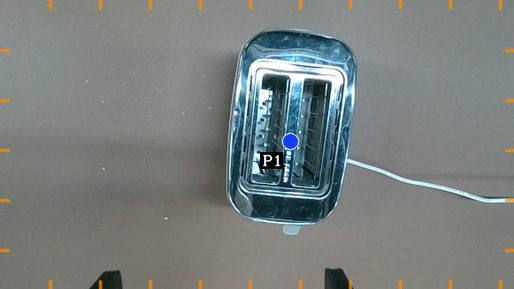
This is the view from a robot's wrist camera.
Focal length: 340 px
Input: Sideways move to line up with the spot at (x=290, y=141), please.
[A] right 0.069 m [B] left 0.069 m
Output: [A] right 0.069 m
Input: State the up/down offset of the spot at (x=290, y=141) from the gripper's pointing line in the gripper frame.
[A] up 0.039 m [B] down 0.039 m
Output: [A] up 0.039 m
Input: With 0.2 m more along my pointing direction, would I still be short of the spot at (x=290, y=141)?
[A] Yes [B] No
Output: [A] Yes
